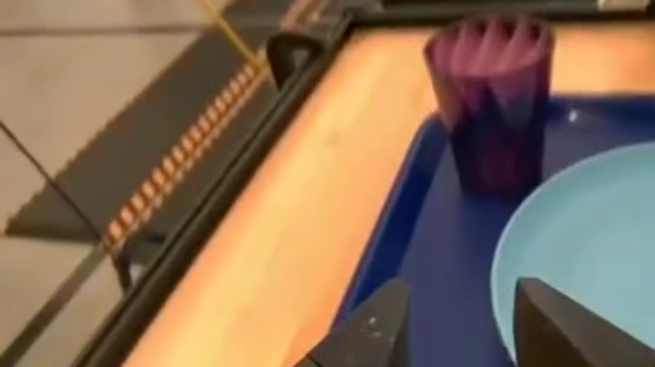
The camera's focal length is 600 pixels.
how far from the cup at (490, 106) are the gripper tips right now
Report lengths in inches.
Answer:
About 11.9 inches.
